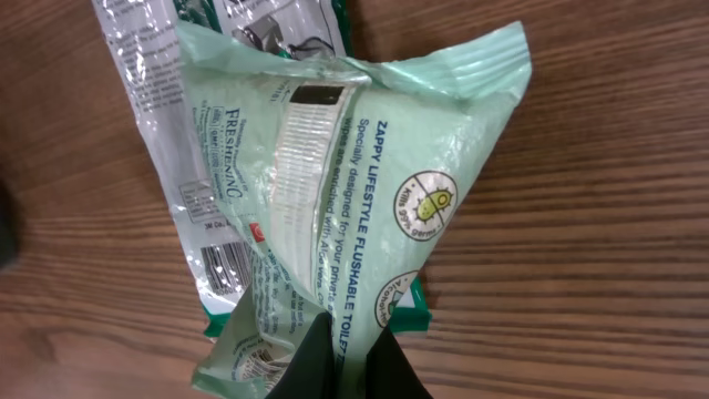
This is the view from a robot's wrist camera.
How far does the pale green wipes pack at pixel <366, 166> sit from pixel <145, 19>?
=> Approx. 0.156 metres
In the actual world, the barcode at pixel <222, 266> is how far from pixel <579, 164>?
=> Approx. 0.181 metres
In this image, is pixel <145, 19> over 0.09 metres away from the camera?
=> Yes
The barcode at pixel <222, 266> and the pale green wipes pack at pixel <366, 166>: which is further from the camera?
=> The barcode
